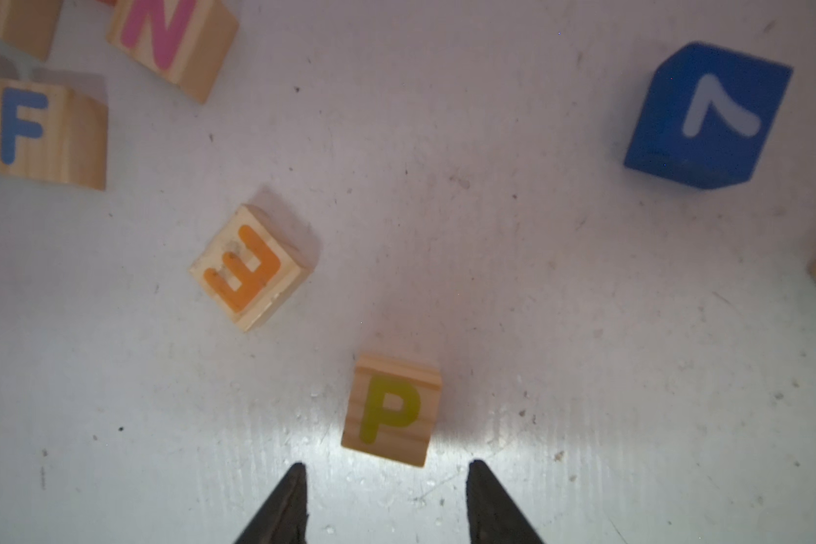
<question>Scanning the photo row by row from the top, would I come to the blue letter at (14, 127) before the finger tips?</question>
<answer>Yes</answer>
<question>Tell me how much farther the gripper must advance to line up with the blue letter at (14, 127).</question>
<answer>~6.3 centimetres</answer>
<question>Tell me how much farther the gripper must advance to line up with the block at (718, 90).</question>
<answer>~4.7 centimetres</answer>
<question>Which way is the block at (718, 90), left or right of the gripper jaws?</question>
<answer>Right</answer>
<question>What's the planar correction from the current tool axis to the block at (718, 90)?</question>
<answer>Right: 9.3 centimetres / up: 9.4 centimetres</answer>
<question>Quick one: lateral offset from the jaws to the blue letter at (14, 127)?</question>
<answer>Left: 13.3 centimetres</answer>
